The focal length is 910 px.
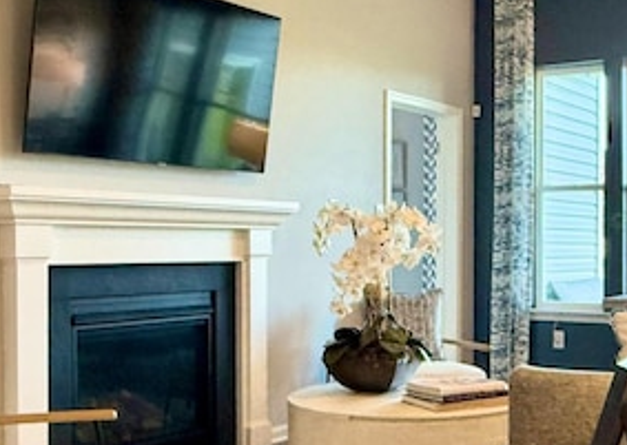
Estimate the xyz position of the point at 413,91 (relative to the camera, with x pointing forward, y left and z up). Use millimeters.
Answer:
(6151, -674, 872)

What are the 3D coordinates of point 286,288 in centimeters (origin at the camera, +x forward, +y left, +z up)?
(512, 14, -37)

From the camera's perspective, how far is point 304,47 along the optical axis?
527 cm

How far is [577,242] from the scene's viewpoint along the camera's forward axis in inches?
253

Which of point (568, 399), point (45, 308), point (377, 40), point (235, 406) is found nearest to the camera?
point (568, 399)

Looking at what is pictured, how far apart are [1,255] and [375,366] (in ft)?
4.97

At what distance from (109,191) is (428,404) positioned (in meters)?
1.75

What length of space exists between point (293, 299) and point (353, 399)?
5.47 feet

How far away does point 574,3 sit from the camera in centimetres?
640

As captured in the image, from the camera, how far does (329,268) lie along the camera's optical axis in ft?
17.7

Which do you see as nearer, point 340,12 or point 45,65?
point 45,65

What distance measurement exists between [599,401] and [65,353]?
97.1 inches

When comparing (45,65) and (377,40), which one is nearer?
(45,65)

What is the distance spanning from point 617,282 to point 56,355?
3.84 meters

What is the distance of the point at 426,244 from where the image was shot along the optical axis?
374 centimetres

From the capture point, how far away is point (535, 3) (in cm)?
656

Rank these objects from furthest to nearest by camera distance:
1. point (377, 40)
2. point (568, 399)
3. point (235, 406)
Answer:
point (377, 40) > point (235, 406) > point (568, 399)

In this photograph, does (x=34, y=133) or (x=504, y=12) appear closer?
(x=34, y=133)

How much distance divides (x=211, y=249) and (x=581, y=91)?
323 centimetres

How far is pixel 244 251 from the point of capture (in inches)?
188

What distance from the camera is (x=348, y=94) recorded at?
5.59 meters

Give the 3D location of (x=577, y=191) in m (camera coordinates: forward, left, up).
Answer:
(6.43, -1.90, 0.23)

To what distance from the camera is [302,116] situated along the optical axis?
5.25 meters
